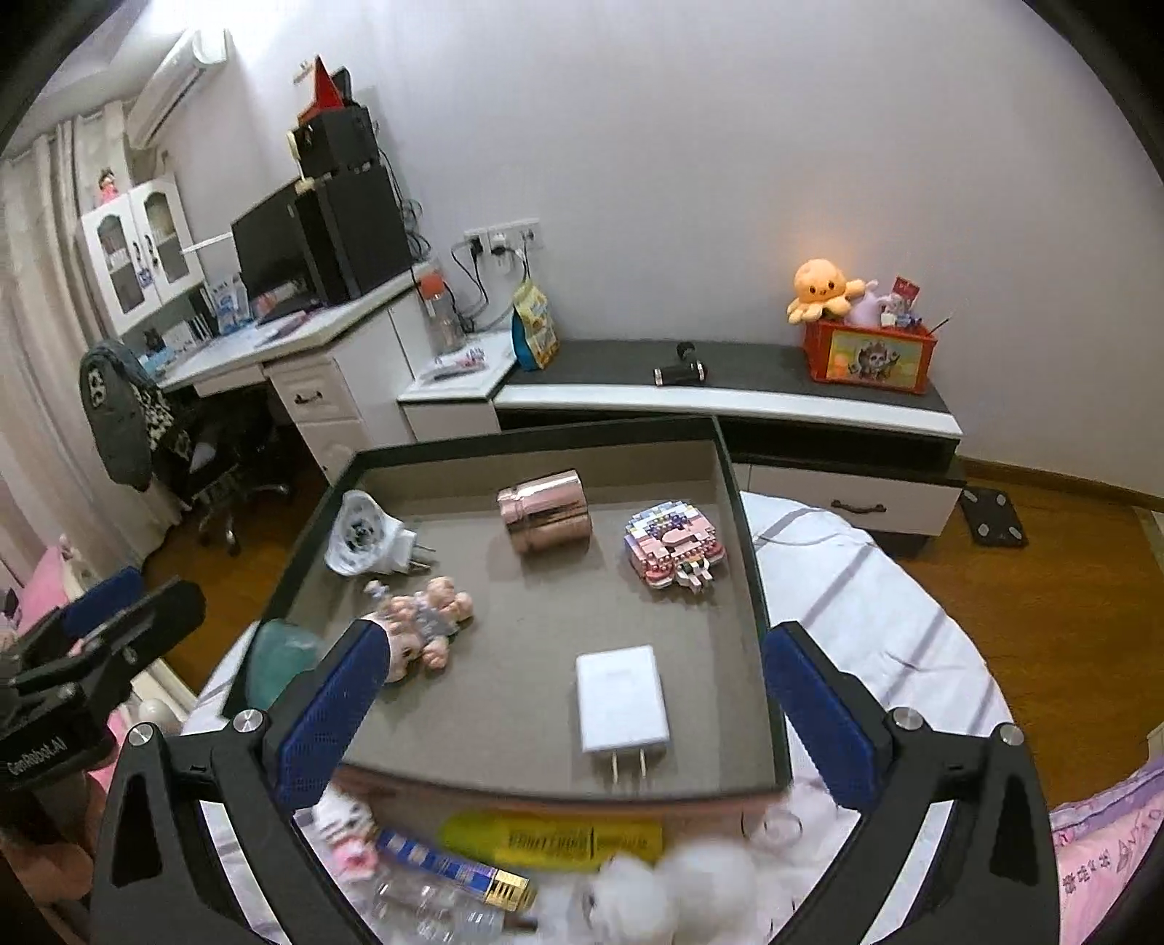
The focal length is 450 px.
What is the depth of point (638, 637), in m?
0.24
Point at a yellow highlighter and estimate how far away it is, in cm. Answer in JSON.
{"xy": [499, 838], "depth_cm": 15.8}
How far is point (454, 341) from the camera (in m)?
1.30
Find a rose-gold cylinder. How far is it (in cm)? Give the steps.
Position in the image: (543, 513)
Edge pixels: (505, 523), (585, 501)
Apparent span = √((585 − 505)² + (523 − 501)²) = 83 px
Physical span ≈ 5.1 cm
Distance from the camera = focal length × physical span ÷ apparent span = 450 × 5.1 ÷ 83 = 27.7 cm
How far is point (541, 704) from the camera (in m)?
0.22
